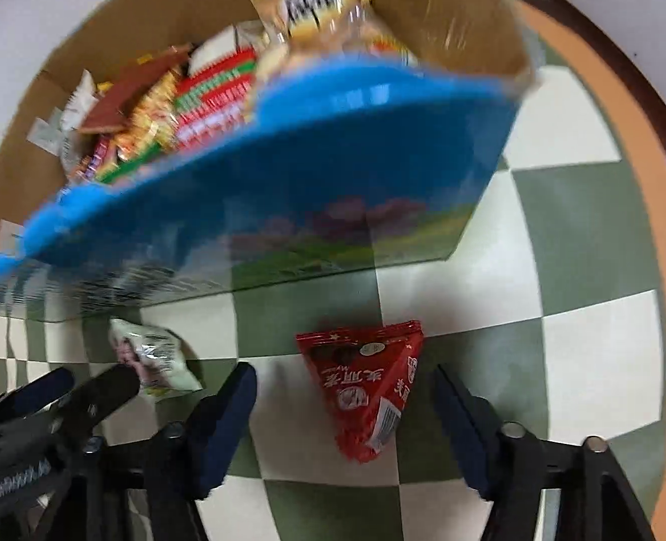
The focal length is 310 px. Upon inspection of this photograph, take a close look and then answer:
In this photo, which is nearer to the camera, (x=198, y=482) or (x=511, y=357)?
(x=198, y=482)

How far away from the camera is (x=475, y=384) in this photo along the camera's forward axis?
0.125m

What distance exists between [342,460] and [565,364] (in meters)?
0.121

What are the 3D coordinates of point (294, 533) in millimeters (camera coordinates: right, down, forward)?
(-25, 158, 137)

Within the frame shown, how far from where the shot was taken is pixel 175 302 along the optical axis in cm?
17.4

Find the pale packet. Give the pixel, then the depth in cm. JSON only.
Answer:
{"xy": [154, 363], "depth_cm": 14.7}

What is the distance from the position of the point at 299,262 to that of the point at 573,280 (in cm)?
13.1

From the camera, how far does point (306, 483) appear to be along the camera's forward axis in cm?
13.9

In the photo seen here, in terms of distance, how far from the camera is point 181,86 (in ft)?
0.529

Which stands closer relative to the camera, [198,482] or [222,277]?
[198,482]

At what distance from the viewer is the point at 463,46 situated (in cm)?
7.9

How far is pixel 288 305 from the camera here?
0.509 ft

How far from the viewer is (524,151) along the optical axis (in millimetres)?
133

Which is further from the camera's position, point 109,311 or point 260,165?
point 109,311

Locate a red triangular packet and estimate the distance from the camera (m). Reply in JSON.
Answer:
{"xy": [368, 388], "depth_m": 0.110}

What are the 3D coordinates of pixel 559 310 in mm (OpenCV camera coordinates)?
(108, 18, 118)

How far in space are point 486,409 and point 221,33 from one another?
278mm

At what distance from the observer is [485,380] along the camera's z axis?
12.4cm

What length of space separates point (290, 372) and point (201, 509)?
0.444 ft
